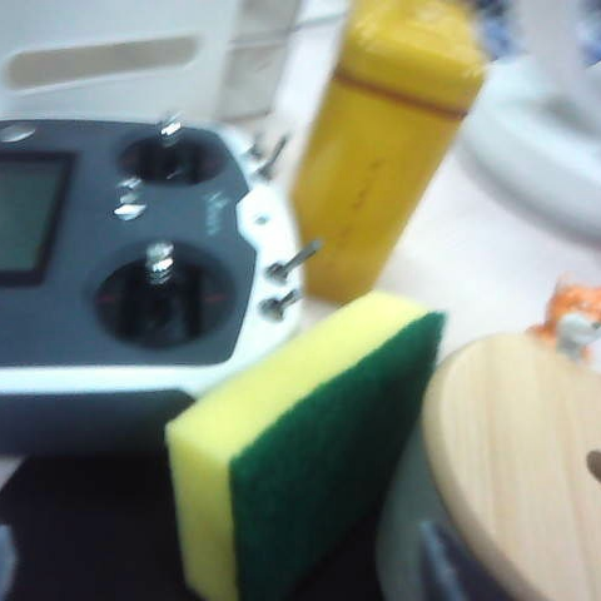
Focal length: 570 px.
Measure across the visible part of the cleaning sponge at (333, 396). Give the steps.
Actual size ≈ 10.9 cm
Edge pixels: (183, 556), (419, 307)
Size in the image = sqrt((419 - 183)^2 + (556 - 307)^2) = 343 px
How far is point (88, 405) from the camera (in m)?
0.181
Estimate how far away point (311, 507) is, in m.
0.177
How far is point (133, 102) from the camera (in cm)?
34.7
